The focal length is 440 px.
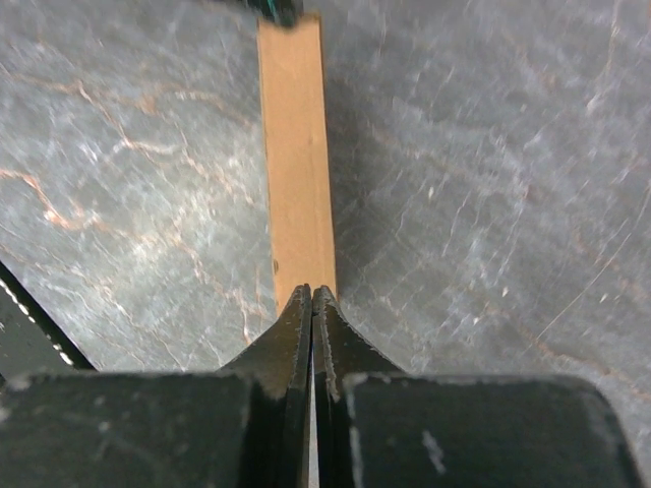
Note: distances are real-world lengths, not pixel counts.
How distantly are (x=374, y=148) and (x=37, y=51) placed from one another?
219mm

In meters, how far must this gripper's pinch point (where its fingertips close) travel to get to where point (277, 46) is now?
0.106

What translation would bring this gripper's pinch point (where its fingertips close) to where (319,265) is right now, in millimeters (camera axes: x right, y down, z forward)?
(2, -8, 32)

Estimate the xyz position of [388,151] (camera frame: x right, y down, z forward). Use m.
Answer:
(0.037, -0.055, 0.263)

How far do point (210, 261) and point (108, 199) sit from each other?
0.244ft

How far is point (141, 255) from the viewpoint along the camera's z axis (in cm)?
26.7

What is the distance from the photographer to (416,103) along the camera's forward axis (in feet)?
0.861

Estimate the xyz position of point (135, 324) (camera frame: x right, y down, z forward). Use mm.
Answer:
(-116, 50, 267)

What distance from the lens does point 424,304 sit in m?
0.262

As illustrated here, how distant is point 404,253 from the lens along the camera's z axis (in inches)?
10.33

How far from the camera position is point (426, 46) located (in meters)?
0.262

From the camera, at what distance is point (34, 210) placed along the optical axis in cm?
26.9

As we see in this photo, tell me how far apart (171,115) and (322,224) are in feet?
0.473

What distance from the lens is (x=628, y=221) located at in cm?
25.9

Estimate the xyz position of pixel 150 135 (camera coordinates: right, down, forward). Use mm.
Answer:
(-108, -66, 267)

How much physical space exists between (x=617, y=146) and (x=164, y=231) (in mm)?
275

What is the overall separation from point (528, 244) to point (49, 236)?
0.292 metres

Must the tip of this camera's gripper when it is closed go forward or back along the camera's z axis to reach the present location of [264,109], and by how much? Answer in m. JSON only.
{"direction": "forward", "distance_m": 0.034}

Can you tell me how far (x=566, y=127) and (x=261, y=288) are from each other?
0.204 metres

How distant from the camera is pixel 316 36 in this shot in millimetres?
182

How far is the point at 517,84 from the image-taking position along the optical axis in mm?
261

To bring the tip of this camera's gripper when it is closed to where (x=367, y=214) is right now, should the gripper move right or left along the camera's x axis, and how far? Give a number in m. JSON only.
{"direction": "right", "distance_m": 0.029}
